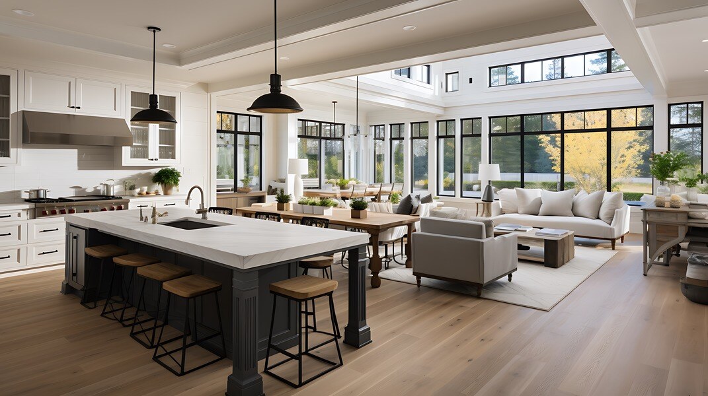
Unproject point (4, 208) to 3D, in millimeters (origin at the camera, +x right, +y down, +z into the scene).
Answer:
(-4487, 132, 5848)

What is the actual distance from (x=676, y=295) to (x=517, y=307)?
194 centimetres

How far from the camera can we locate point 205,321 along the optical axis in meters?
3.67

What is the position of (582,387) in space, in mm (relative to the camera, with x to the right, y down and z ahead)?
(1474, 1228, 2939)

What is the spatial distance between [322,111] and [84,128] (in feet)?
22.5

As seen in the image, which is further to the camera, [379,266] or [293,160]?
[293,160]

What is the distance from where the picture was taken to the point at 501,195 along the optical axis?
9.60m

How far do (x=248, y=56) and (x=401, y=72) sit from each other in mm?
6228

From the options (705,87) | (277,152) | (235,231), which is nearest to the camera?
(235,231)

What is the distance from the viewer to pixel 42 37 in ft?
17.5

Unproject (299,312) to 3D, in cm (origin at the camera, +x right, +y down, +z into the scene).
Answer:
(-38, 79, 312)

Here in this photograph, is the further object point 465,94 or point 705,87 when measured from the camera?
point 465,94

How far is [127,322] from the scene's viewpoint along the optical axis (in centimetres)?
418

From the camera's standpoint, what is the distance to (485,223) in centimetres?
518

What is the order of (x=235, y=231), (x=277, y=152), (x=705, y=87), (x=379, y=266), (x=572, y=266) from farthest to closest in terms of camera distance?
(x=277, y=152)
(x=705, y=87)
(x=572, y=266)
(x=379, y=266)
(x=235, y=231)

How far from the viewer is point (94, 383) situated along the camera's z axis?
9.84 ft

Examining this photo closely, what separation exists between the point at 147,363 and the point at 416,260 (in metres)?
3.13

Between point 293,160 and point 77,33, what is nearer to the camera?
point 77,33

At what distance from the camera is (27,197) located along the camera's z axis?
6453 mm

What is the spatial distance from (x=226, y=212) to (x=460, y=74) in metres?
7.77

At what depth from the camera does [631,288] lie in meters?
5.34

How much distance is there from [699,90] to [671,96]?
1.47 feet

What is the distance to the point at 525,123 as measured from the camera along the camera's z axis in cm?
1126
